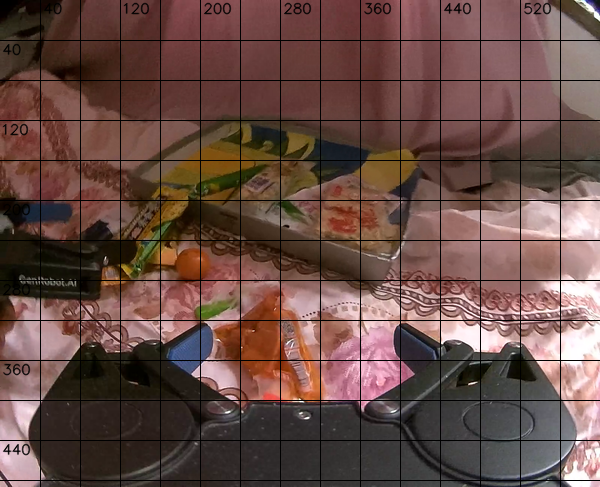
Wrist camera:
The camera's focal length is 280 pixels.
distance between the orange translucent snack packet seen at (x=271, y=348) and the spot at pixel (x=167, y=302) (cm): 11.2
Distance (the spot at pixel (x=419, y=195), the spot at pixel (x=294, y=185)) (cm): 19.1
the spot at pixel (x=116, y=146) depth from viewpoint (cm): 42.7
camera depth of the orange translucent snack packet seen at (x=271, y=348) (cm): 18.7
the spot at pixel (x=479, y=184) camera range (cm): 42.3
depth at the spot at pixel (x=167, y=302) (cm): 23.1
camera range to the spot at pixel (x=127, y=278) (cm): 23.5
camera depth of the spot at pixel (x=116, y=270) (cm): 23.4
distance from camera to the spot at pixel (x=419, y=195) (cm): 39.5
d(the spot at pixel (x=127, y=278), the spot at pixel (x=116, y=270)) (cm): 1.5
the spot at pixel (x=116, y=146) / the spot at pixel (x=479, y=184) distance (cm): 68.8
